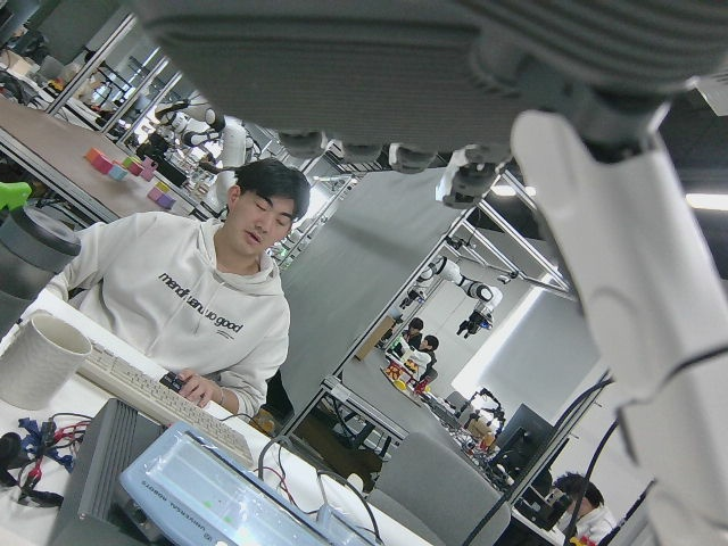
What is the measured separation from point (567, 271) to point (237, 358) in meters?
1.365

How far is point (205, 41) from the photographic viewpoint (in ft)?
0.265

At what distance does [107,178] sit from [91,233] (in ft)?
4.510

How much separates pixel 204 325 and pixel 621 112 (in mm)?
1328

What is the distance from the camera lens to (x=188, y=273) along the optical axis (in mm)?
1302

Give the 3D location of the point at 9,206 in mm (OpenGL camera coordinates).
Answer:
(-650, 117, -957)

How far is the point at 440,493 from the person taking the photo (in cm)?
179.9

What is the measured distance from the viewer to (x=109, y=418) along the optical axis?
0.658 meters

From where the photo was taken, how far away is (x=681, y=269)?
0.239 feet

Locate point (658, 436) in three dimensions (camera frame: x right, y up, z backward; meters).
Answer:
(0.043, -0.024, -0.077)

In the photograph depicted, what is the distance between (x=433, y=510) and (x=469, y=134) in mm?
1895

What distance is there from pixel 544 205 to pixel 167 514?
0.543 m

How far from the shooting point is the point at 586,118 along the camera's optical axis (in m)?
0.073

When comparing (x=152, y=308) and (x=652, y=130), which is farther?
(x=152, y=308)

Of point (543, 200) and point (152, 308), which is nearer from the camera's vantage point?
point (543, 200)

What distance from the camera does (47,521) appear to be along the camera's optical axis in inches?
20.97

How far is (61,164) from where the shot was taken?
203.0 centimetres

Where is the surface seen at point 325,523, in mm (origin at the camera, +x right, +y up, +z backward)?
(-71, -447, -928)

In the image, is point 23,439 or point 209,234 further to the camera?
point 209,234

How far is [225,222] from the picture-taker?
1324mm

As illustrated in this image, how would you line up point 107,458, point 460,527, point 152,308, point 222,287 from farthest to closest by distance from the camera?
1. point 460,527
2. point 222,287
3. point 152,308
4. point 107,458

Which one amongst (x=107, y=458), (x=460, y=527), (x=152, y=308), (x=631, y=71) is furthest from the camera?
(x=460, y=527)
